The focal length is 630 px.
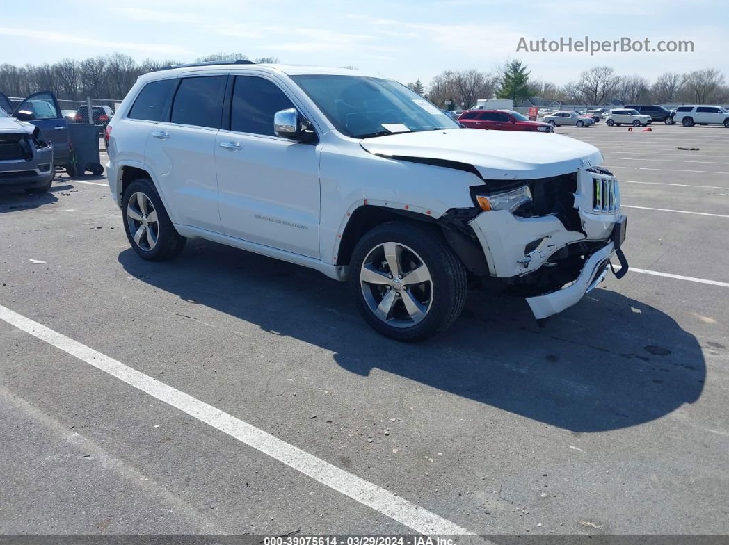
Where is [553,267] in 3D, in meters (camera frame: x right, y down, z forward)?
(1.41, -0.04, 4.72)

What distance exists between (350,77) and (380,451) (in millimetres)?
3555

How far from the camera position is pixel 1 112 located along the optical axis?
444 inches

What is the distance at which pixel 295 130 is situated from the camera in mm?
4751

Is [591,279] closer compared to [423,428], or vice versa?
[423,428]

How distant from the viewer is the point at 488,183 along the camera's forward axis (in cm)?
407

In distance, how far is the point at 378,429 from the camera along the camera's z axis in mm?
3495

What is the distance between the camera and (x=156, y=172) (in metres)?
6.14

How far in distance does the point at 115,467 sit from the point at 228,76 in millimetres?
3717

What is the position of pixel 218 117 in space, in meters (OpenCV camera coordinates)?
(-1.30, -1.39, 5.65)

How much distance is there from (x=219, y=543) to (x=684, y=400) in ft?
9.29

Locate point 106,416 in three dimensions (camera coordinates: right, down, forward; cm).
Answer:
(-148, 83, 361)

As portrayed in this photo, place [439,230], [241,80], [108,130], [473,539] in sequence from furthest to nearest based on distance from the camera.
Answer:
[108,130], [241,80], [439,230], [473,539]

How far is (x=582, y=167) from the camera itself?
4436 mm

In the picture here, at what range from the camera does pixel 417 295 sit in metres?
4.61

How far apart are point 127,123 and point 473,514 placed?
17.8 feet

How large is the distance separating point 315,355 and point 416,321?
0.76m

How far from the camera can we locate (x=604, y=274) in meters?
4.95

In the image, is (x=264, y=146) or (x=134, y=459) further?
(x=264, y=146)

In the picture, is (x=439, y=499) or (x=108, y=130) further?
(x=108, y=130)

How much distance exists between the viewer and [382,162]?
4.45m

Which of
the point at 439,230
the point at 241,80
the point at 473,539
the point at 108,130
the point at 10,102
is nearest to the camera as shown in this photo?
the point at 473,539

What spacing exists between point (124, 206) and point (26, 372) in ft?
9.56
